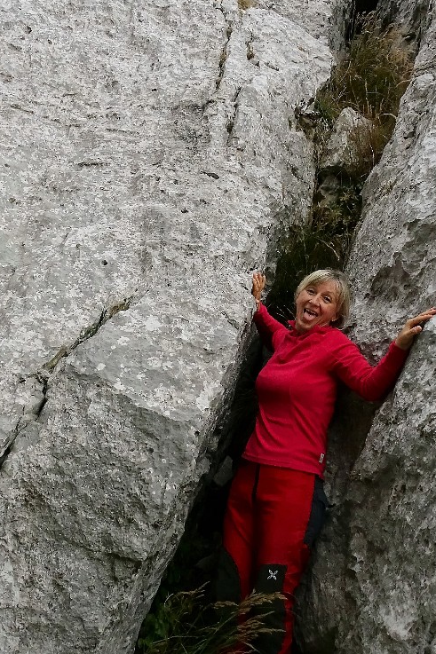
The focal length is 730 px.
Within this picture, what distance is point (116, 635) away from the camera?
362cm

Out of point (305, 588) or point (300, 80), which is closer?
point (305, 588)

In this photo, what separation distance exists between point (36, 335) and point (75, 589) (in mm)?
1321

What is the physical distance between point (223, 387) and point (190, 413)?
0.30m

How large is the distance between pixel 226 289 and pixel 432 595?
6.65ft

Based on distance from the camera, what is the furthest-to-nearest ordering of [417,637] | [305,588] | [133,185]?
[133,185]
[305,588]
[417,637]

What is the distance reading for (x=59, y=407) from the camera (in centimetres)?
377

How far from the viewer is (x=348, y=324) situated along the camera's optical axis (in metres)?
4.61

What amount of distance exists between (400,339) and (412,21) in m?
4.28

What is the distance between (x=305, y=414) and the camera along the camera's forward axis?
4.16 metres

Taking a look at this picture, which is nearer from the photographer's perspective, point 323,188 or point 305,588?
point 305,588

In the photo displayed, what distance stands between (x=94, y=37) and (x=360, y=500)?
4073 mm

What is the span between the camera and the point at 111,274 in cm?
429

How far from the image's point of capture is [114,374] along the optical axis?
3.83m

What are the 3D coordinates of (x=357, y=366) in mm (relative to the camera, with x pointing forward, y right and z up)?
(4069, 782, -216)

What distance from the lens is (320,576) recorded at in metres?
3.99

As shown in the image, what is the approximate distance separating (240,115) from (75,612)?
3.54 meters

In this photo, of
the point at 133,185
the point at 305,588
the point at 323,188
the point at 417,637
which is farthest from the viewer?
the point at 323,188

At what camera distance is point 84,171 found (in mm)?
4878

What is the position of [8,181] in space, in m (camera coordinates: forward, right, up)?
(4.68, -1.35, 0.94)

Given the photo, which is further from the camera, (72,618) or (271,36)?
(271,36)

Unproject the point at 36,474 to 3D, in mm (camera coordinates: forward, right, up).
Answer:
(3631, -888, -720)

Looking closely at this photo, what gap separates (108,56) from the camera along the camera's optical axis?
5596 mm
